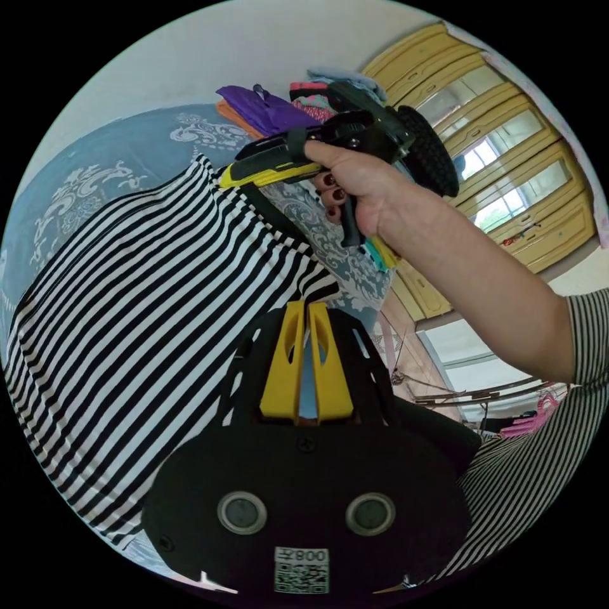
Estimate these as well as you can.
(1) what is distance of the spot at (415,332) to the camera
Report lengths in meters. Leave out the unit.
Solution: 2.06
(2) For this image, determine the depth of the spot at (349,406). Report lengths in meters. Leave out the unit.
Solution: 0.06
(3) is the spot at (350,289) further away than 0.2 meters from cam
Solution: Yep.
